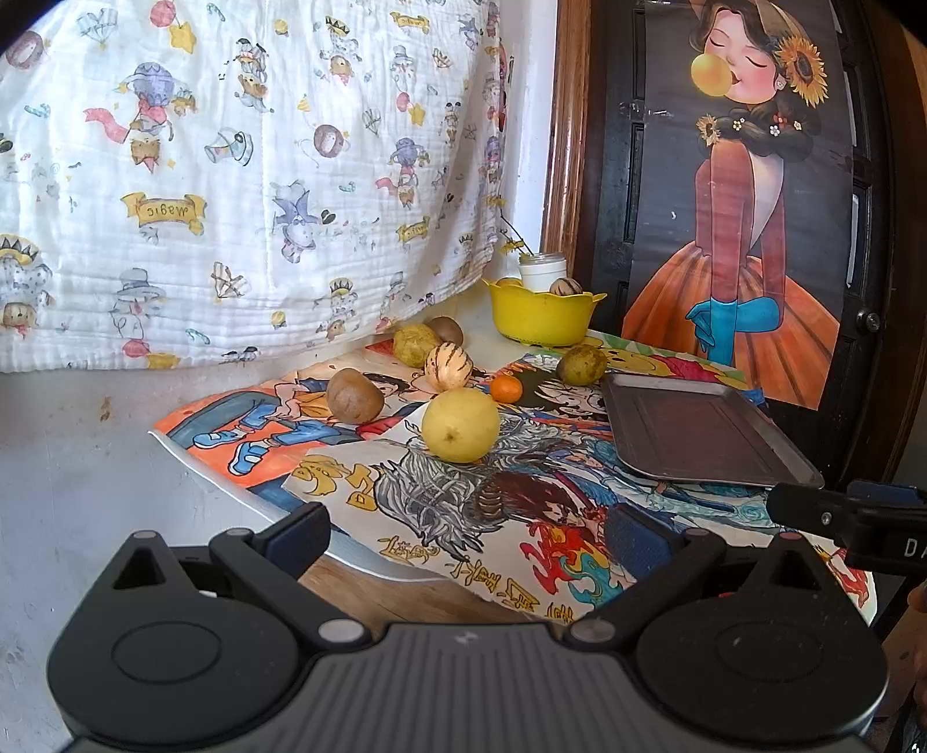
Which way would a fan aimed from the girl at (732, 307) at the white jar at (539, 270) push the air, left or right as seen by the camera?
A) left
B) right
A) left
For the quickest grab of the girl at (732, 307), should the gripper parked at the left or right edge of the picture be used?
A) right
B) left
A) right
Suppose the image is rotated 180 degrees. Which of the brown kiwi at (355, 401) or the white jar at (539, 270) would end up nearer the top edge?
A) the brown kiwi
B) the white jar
A) the brown kiwi
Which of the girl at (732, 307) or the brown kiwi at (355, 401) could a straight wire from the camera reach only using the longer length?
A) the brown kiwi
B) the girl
B) the girl
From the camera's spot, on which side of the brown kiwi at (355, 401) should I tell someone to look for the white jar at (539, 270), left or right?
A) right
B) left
A) right
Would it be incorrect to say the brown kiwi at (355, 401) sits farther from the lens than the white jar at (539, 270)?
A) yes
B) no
A) yes
